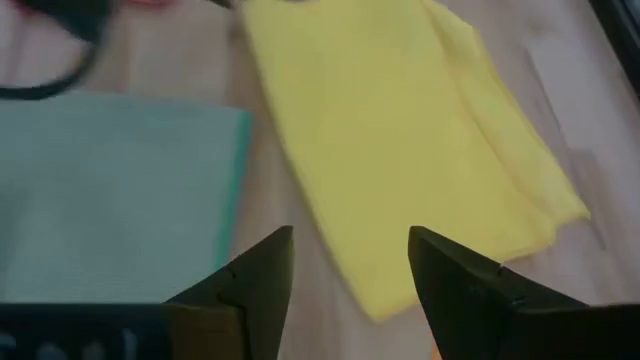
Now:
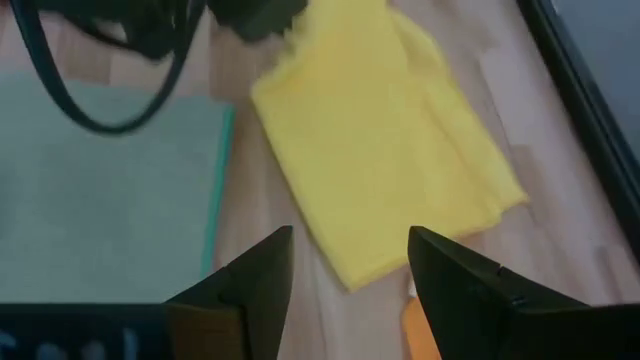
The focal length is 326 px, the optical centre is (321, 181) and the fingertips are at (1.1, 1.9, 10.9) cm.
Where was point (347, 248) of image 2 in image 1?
[370, 271]
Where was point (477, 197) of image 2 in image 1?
[524, 212]
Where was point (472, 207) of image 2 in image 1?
[518, 224]
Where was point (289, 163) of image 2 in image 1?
[299, 162]
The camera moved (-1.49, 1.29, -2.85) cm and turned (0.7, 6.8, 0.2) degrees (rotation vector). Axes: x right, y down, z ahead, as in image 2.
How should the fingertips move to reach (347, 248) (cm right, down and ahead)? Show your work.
In image 1: (370, 271)
Lens distortion: small
Without the rotation = (370, 271) rotated by (-0.7, -6.8, -0.2) degrees = (331, 274)
Disparity in y = 274 − 248 = 26 px
Pixels from centre = 274 − 181 = 93 px
Depth = (focal length × move down − pixels from centre × move ahead) / disparity = (326 × 1.29 − 93 × (-2.85)) / 26 = (420.54 − (-265.05)) / 26 = 685.59 / 26 = 26.4 cm
Right of the camera = (x − centre x) × depth / focal length = (347 − 321) × 26.4 / 326 = 2.1 cm
Down from the camera = (y − centre y) × depth / focal length = (248 − 181) × 26.4 / 326 = 5.4 cm
Offset = (right, down, depth) − fingertips = (2.1, 5.4, 26.4) − (1.1, 1.9, 10.9) = (1.0, 3.5, 15.5) cm
Would closing now pinch that exact spot? no
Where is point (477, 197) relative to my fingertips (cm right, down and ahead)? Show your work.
In image 1: (524, 212)
Lens distortion: small
Without the rotation = (524, 212) rotated by (-0.7, -6.8, -0.2) degrees = (474, 213)
Disparity in y = 213 − 197 = 16 px
Pixels from centre = 213 − 181 = 32 px
Depth = (focal length × move down − pixels from centre × move ahead) / disparity = (326 × 1.29 − 32 × (-2.85)) / 16 = (420.54 − (-91.2)) / 16 = 511.74 / 16 = 32.0 cm
Right of the camera = (x − centre x) × depth / focal length = (477 − 321) × 32.0 / 326 = 15.3 cm
Down from the camera = (y − centre y) × depth / focal length = (197 − 181) × 32.0 / 326 = 1.6 cm
Offset = (right, down, depth) − fingertips = (15.3, 1.6, 32.0) − (1.1, 1.9, 10.9) = (14.2, -0.3, 21.1) cm
Would closing now pinch that exact spot? no
